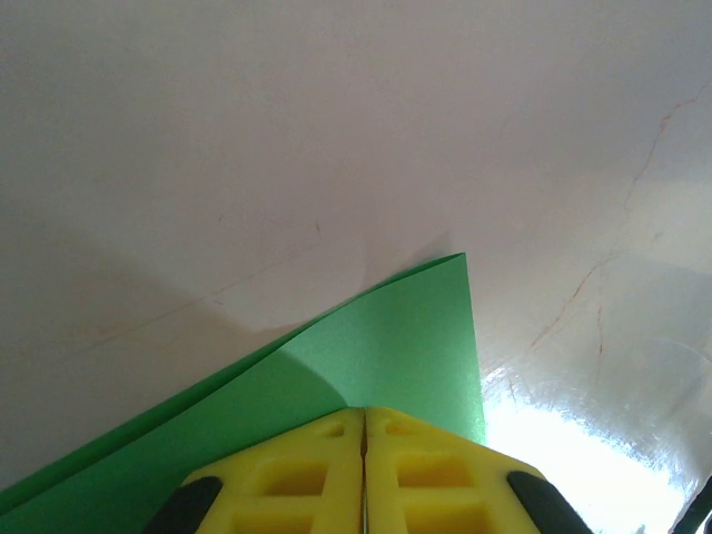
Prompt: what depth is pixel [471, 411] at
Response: 11.5 cm

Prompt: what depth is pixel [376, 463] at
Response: 6.8 cm

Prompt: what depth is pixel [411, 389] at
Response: 9.8 cm

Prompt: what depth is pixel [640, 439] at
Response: 20.4 cm

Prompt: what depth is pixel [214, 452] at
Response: 7.4 cm

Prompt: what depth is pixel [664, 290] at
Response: 17.3 cm

